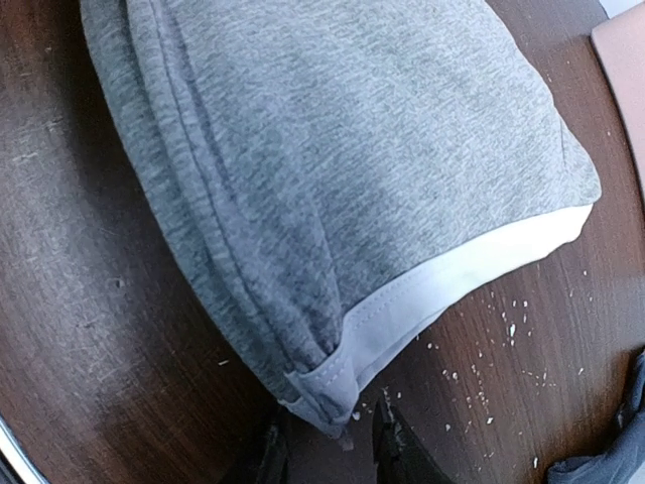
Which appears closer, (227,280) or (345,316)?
(227,280)

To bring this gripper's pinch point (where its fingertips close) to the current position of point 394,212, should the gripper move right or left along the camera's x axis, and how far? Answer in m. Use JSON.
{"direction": "right", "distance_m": 0.019}

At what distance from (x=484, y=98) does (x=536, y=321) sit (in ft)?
0.369

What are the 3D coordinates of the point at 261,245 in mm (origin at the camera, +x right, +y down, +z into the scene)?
(-15, 1, 79)

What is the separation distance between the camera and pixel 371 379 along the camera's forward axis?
10.6cm

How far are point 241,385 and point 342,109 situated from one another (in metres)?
0.087

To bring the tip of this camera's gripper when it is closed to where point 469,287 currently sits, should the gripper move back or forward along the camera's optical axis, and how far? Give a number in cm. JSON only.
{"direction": "forward", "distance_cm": 2.2}

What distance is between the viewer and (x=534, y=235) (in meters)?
0.124

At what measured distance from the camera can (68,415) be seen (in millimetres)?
69

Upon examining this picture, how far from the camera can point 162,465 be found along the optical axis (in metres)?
0.078

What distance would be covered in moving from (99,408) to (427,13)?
0.178 meters

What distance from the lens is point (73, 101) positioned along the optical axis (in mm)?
75

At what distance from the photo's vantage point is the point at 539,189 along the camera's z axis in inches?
4.95

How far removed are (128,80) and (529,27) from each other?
0.245 metres

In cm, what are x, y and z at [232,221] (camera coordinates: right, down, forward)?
(-2.1, -0.4, 7.4)

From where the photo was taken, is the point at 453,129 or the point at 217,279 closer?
the point at 217,279

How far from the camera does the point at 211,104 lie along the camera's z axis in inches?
2.99

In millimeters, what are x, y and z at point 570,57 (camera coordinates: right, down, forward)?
(201, -150, 204)

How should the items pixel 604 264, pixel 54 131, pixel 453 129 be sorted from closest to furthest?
pixel 54 131 < pixel 453 129 < pixel 604 264

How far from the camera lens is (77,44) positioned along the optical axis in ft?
0.244

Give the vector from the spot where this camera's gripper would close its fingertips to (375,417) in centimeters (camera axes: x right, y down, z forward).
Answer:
(1.4, 0.3, 0.8)

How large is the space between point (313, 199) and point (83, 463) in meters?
0.106

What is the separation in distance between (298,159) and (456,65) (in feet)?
0.260

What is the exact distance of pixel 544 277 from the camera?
15.4cm

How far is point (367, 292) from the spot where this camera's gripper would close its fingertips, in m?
0.041

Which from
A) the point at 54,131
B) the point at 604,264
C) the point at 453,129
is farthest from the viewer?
the point at 604,264

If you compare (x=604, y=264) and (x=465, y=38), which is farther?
(x=604, y=264)
